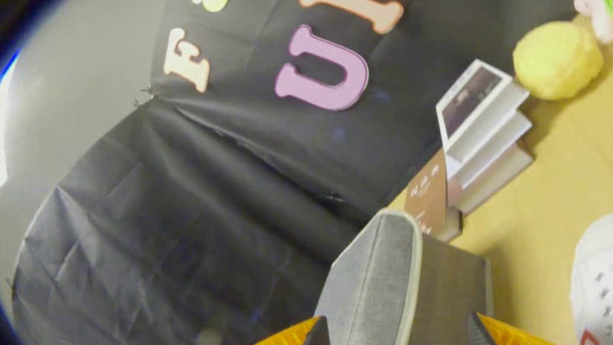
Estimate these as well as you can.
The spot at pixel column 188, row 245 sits 0.949 m from the camera.
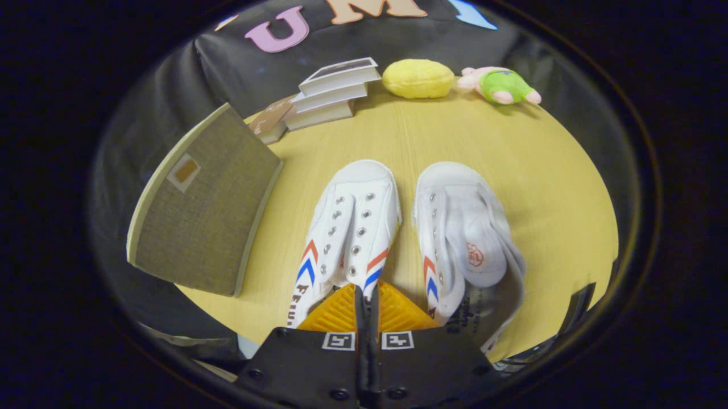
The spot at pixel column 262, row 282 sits 0.206 m from the camera.
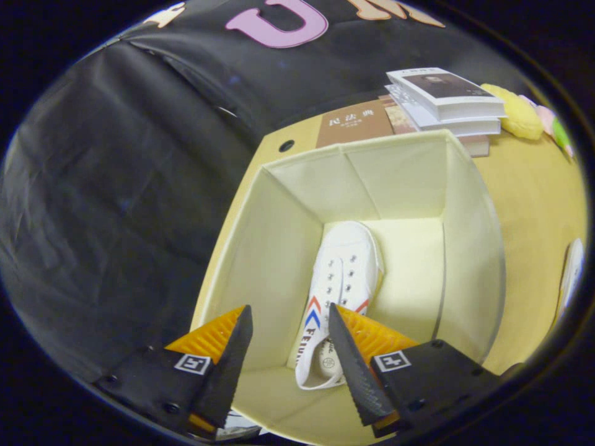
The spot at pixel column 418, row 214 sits 0.217 m from the camera.
